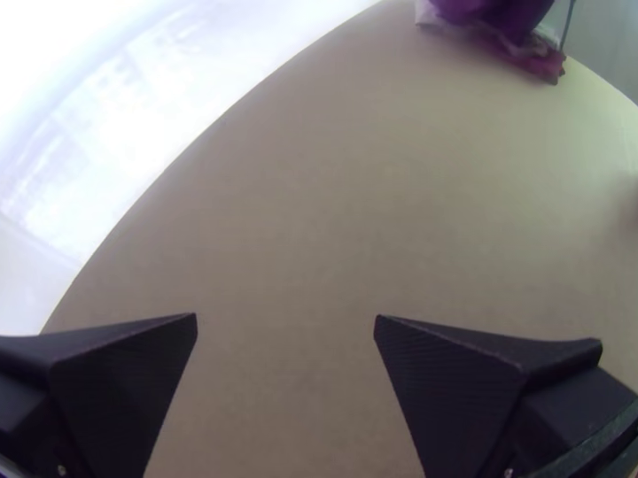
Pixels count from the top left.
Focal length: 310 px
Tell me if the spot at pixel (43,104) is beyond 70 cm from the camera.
Nope.

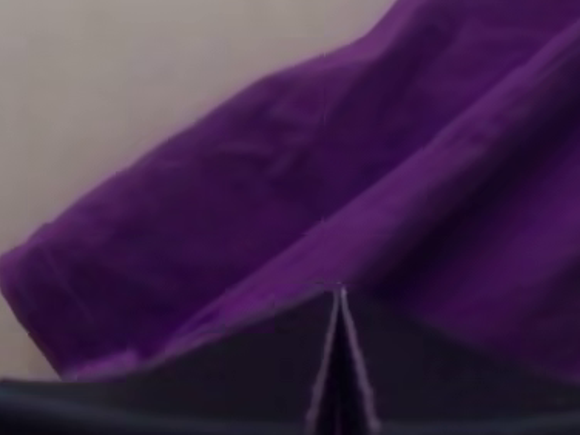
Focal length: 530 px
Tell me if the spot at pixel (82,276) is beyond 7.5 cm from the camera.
Yep.

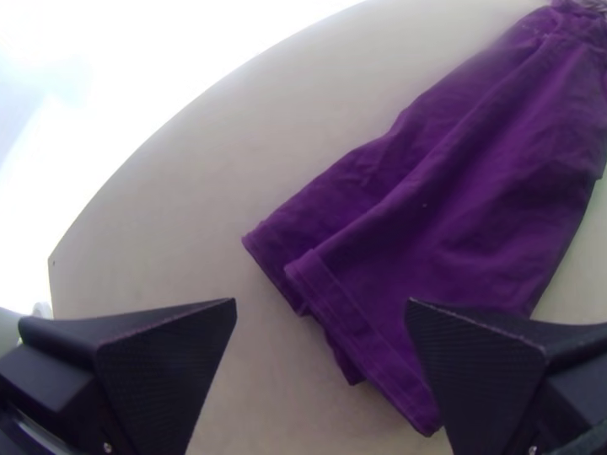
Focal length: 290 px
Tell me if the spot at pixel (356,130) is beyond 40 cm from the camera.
Nope.

